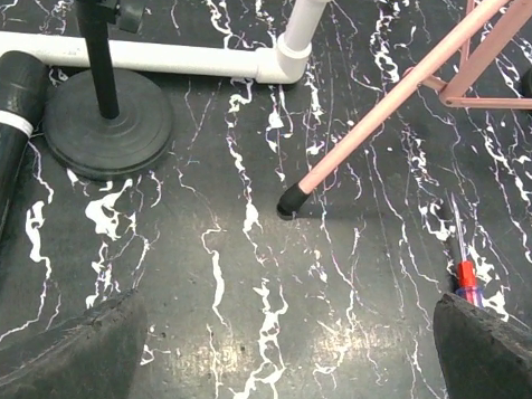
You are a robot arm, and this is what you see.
To push the pink tripod leg near 398,91 toward the black microphone near 17,87, should I put my hand on the right or left side of the pink tripod leg near 398,91, as seen from the camera? right
Tap the black microphone near 17,87 on its right side, camera view. Does the black microphone near 17,87 end up closer or farther, relative to the pink tripod leg near 398,91? farther
